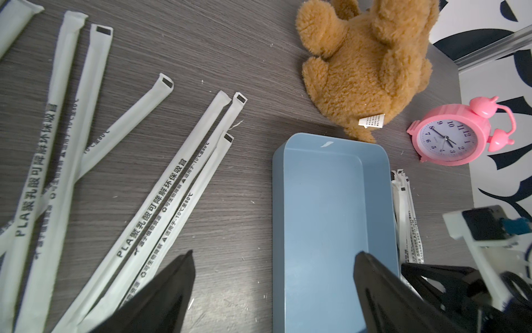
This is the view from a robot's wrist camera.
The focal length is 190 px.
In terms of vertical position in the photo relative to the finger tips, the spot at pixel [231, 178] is further up.
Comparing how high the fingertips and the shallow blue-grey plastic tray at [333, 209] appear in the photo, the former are lower.
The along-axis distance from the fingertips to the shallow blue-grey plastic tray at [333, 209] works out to 143 millimeters.
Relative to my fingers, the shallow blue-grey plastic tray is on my right.
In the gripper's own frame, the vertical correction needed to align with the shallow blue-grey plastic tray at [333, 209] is 88 millimeters down.
